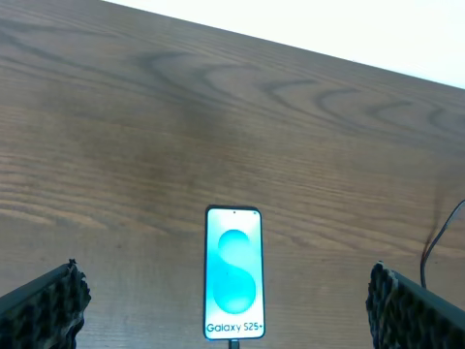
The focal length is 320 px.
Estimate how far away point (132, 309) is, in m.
0.36
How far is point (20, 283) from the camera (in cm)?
34.2
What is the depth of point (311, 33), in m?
0.54
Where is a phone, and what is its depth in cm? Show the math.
Position in the image: (233, 305)
Endpoints: (204, 272), (263, 272)
Apparent size = 263 - 204 = 59 px
True size ≈ 7.5 cm
Depth = focal length × true size / apparent size = 320 × 7.5 / 59 = 40.7 cm
